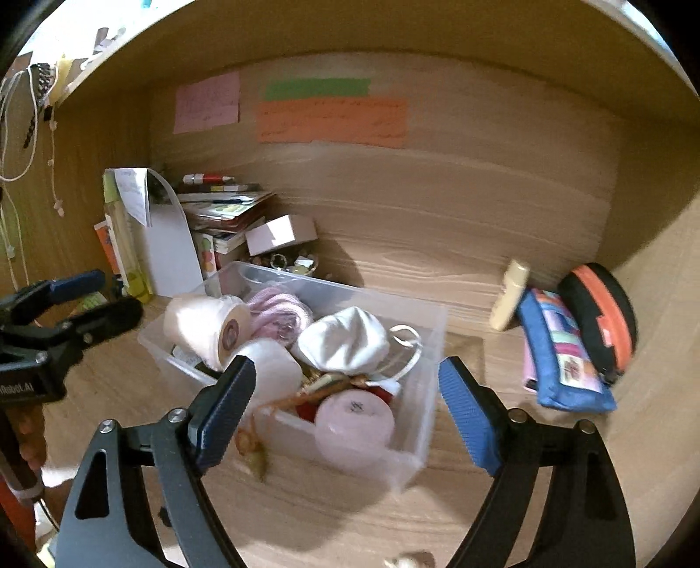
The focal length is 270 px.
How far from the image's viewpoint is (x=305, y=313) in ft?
0.92

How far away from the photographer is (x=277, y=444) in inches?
7.64

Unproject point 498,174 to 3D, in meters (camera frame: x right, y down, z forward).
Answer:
(0.187, -0.141, 0.270)

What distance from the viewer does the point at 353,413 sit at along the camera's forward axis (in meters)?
0.17

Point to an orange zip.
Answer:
(606, 323)

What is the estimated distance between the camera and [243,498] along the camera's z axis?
0.498 feet

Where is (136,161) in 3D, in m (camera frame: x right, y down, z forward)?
(-0.386, -0.236, 0.340)

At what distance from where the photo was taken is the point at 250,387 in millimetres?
102

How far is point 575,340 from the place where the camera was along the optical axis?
214 millimetres

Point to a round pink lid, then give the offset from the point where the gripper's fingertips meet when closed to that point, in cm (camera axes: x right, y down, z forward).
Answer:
(355, 422), offset (0.5, 5.5, 4.2)

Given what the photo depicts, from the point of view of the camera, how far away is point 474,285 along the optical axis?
0.35 metres

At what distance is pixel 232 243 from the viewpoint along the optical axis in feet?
1.03

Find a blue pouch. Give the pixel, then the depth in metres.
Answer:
[565, 363], 0.195 metres

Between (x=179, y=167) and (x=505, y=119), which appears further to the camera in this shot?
(x=179, y=167)

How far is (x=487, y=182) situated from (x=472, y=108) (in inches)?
3.76

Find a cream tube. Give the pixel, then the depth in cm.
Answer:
(510, 302), 29.7 cm

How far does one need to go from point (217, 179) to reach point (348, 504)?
418 millimetres

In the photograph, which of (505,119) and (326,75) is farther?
(326,75)

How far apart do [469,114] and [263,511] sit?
43.7 cm

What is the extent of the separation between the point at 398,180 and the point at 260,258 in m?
0.20

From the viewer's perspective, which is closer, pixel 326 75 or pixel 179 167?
pixel 326 75
